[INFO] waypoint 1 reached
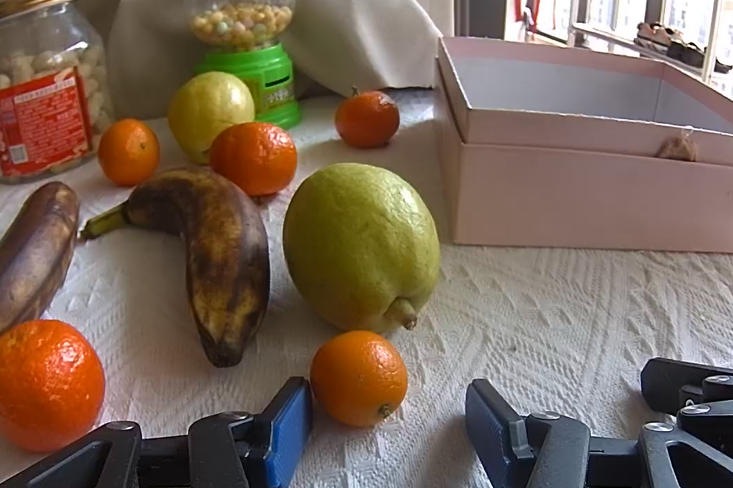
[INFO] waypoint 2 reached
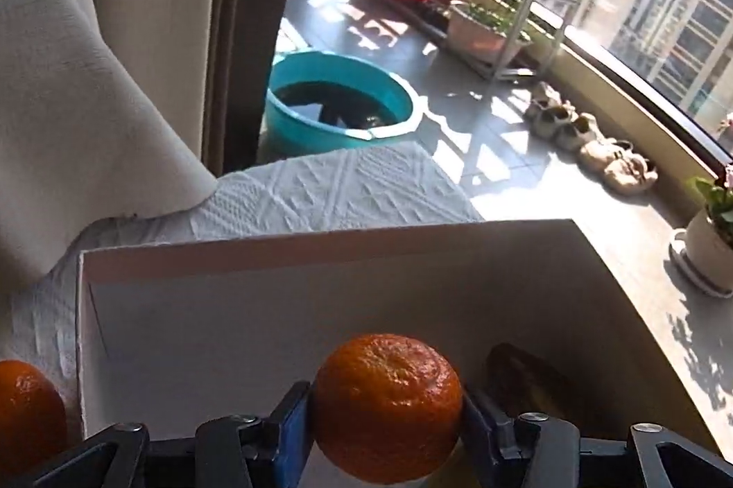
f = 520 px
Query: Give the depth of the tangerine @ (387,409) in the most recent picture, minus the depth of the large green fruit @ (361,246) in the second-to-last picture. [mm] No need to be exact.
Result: -52 mm
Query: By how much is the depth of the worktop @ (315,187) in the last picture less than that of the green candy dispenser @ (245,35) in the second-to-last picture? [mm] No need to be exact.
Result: 60 mm
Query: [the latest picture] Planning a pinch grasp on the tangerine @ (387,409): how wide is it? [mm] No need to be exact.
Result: 37 mm
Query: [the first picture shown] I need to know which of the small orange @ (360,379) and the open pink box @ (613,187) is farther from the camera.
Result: The open pink box
